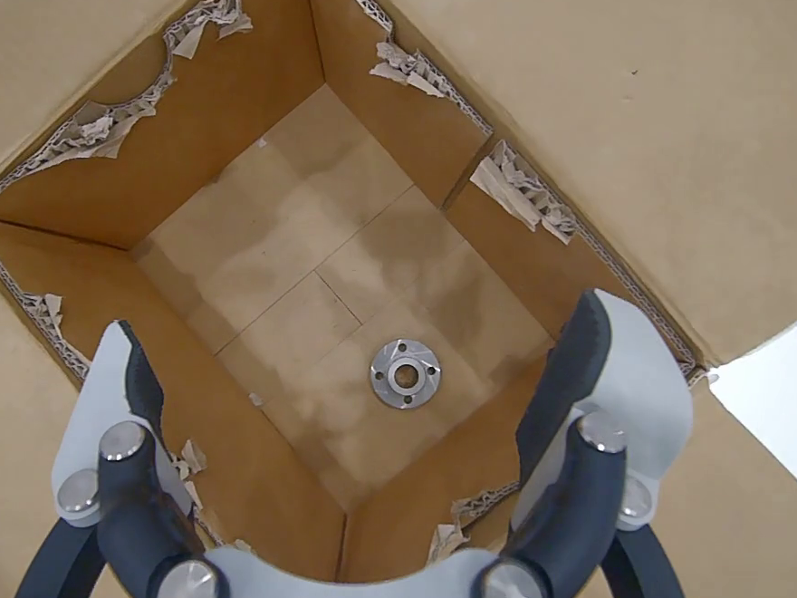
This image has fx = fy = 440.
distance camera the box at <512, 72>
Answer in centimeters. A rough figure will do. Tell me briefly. The box at <512, 72> is at a depth of 20 cm.
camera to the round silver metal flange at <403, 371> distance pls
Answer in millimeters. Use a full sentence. The round silver metal flange at <403, 371> lies at roughly 359 mm from the camera.
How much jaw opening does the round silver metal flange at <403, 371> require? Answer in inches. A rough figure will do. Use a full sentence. Edge to edge, the round silver metal flange at <403, 371> spans 2 in.
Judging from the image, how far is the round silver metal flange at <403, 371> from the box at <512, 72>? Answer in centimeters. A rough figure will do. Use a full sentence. The Euclidean distance from the round silver metal flange at <403, 371> to the box at <512, 72> measures 24 cm.
